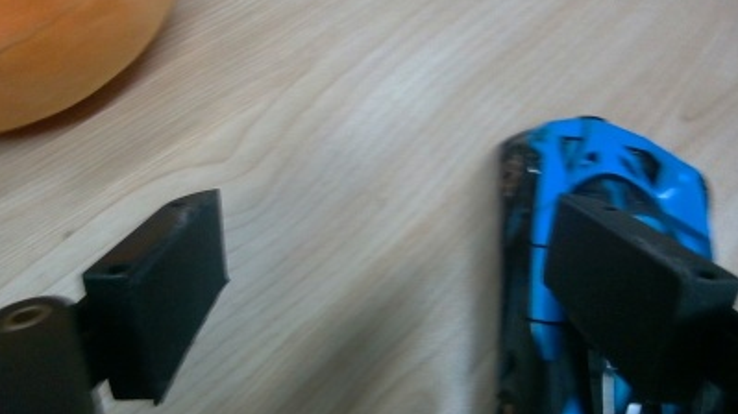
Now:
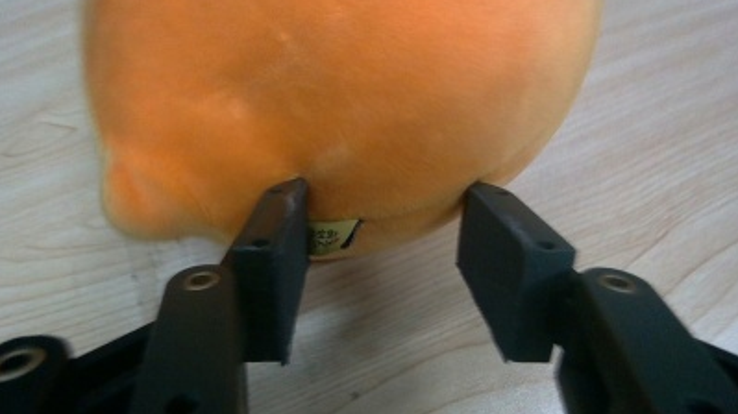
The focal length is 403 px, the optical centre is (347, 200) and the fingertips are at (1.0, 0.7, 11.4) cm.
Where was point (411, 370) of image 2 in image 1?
[115, 203]
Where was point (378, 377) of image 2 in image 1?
[88, 216]
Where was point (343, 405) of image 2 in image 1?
[55, 245]
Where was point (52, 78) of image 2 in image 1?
out of view
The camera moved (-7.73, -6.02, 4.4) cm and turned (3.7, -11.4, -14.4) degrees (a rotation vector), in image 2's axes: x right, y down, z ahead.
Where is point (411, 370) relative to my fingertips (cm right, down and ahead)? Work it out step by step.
Same point in image 1: (115, 203)
Lens distortion: small
Corrected for the turn = (115, 203) rotated by (-3.7, 11.4, 14.4) degrees = (214, 184)
Parallax in x = 214 - 411 = -197 px
Pixels from centre = 214 - 347 = -133 px
Depth = (focal length × move right - pixels from centre × move ahead) / parallax = (403 × (-7.73) - (-133) × 4.4) / (-197) = (-3115.19 - (-585.2)) / (-197) = -2529.99 / (-197) = 12.8 cm
Right of the camera = (x - centre x) × depth / focal length = (411 - 347) × 12.8 / 403 = 2.0 cm
Down from the camera = (y - centre y) × depth / focal length = (370 - 200) × 12.8 / 403 = 5.4 cm
From the fingertips = (right, down, depth) - fingertips = (2.0, 5.4, 12.8) - (1.0, 0.7, 11.4) = (1.0, 4.7, 1.4) cm
Between the fingers? no
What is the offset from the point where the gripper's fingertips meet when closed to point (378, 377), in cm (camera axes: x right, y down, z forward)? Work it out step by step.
Same point in image 1: (88, 216)
Lens distortion: small
Corrected for the turn = (88, 216) rotated by (-3.7, 11.4, 14.4) degrees = (190, 190)
Parallax in x = 190 - 378 = -188 px
Pixels from centre = 190 - 347 = -157 px
Depth = (focal length × move right - pixels from centre × move ahead) / parallax = (403 × (-7.73) - (-157) × 4.4) / (-188) = (-3115.19 - (-690.8)) / (-188) = -2424.39 / (-188) = 12.9 cm
Right of the camera = (x - centre x) × depth / focal length = (378 - 347) × 12.9 / 403 = 1.0 cm
Down from the camera = (y - centre y) × depth / focal length = (377 - 200) × 12.9 / 403 = 5.7 cm
From the fingertips = (right, down, depth) - fingertips = (1.0, 5.7, 12.9) - (1.0, 0.7, 11.4) = (0.0, 5.0, 1.5) cm
Between the fingers? no
